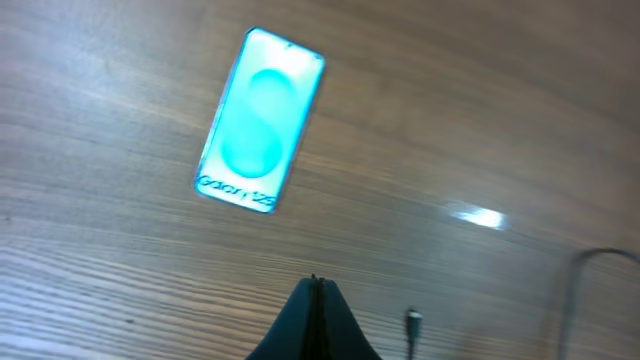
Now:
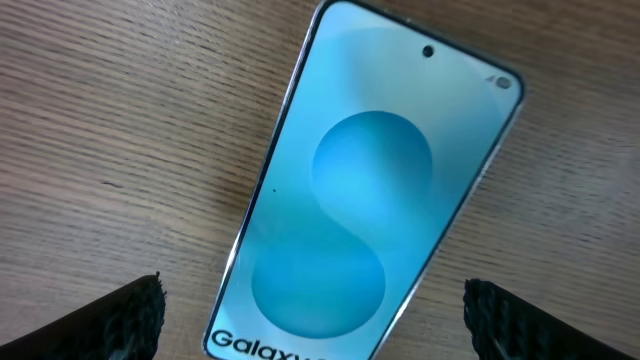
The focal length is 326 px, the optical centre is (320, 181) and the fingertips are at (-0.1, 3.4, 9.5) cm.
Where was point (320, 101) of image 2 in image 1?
[248, 65]
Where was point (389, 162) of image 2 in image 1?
[276, 90]
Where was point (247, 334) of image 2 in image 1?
[218, 177]
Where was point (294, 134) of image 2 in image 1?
[239, 78]
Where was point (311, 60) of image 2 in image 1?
[245, 50]
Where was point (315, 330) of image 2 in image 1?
[251, 173]
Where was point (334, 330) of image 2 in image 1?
[259, 173]
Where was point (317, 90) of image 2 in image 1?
[248, 61]
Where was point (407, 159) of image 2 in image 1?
[283, 89]
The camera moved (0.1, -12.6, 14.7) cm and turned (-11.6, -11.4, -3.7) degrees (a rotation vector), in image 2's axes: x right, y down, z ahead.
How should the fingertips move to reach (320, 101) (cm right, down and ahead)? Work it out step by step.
Same point in image 1: (248, 65)
Lens distortion: small
With the camera's turn undone = (248, 65) rotated by (11.6, 11.4, 3.7) degrees = (321, -15)
Parallax in y = -15 - 101 = -116 px
Pixels from centre = -15 - 181 = -196 px
Depth = (focal length · move down - pixels from centre · move ahead) / parallax = (326 · (-12.6) - (-196) · 14.7) / (-116) = (-4107.6 - (-2881.2)) / (-116) = -1226.4 / (-116) = 10.6 cm
Right of the camera = (x - centre x) · depth / focal length = (320 - 320) · 10.6 / 326 = 0.0 cm
Down from the camera = (y - centre y) · depth / focal length = (101 - 181) · 10.6 / 326 = -2.6 cm
Offset = (right, down, depth) - fingertips = (0.0, -2.6, 10.6) - (-0.1, 3.4, 9.5) = (0.1, -6.0, 1.1) cm
Is that point where the fingertips would close? no
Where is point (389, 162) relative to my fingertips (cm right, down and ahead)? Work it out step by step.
Same point in image 1: (276, 90)
Lens distortion: small
With the camera's turn undone = (276, 90) rotated by (11.6, 11.4, 3.7) degrees = (349, 13)
Parallax in y = 13 - 162 = -149 px
Pixels from centre = 13 - 181 = -168 px
Depth = (focal length · move down - pixels from centre · move ahead) / parallax = (326 · (-12.6) - (-168) · 14.7) / (-149) = (-4107.6 - (-2469.6)) / (-149) = -1638 / (-149) = 11.0 cm
Right of the camera = (x - centre x) · depth / focal length = (389 - 320) · 11.0 / 326 = 2.3 cm
Down from the camera = (y - centre y) · depth / focal length = (162 - 181) · 11.0 / 326 = -0.6 cm
Offset = (right, down, depth) - fingertips = (2.3, -0.6, 11.0) - (-0.1, 3.4, 9.5) = (2.4, -4.0, 1.5) cm
Is that point where the fingertips would close? no
